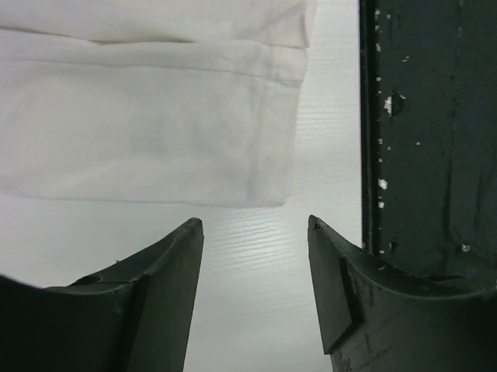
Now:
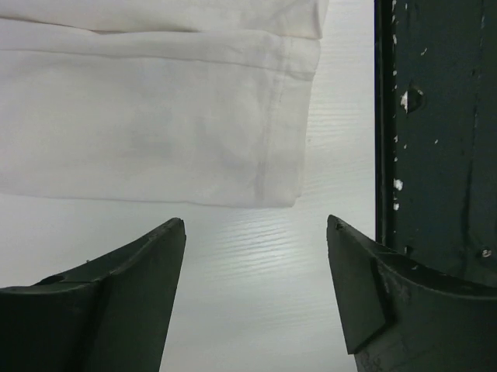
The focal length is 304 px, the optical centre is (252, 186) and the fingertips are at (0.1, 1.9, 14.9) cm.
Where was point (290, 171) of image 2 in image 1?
[280, 173]
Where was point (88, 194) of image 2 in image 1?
[89, 195]
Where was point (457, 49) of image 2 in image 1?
[437, 56]
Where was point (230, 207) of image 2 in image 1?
[224, 206]
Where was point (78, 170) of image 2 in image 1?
[79, 173]
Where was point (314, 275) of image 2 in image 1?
[303, 270]
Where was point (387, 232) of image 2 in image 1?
[374, 229]
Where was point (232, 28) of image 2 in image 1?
[224, 38]
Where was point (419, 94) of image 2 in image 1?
[402, 99]
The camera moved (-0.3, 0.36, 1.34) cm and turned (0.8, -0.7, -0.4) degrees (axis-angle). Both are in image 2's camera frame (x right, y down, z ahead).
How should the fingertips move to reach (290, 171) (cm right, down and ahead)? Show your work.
In image 1: (280, 173)
Lens distortion: small
Without the rotation = (280, 173) rotated by (-0.8, 0.7, 0.4) degrees = (284, 177)
Shift in x = 284 - 290 = -6 px, too small to triangulate
Estimated depth ~ 22.8 cm
Right of the camera = (x - centre x) * depth / focal length = (290 - 252) * 22.8 / 304 = 2.9 cm
Down from the camera = (y - centre y) * depth / focal length = (171 - 186) * 22.8 / 304 = -1.1 cm
From the fingertips = (right, down, depth) - fingertips = (2.9, -1.1, 22.8) - (0.1, 1.9, 14.9) = (2.8, -3.0, 7.9) cm
Would the fingertips close on that exact spot? no
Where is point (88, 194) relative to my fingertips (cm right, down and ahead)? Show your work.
In image 1: (89, 195)
Lens distortion: small
Without the rotation = (89, 195) rotated by (-0.8, 0.7, 0.4) degrees = (94, 198)
Shift in x = 94 - 88 = 6 px, too small to triangulate
Estimated depth ~ 21.9 cm
Right of the camera = (x - centre x) * depth / focal length = (88 - 252) * 21.9 / 304 = -11.8 cm
Down from the camera = (y - centre y) * depth / focal length = (194 - 186) * 21.9 / 304 = 0.6 cm
From the fingertips = (right, down, depth) - fingertips = (-11.8, 0.6, 21.9) - (0.1, 1.9, 14.9) = (-11.9, -1.3, 7.0) cm
Would the fingertips close on that exact spot? no
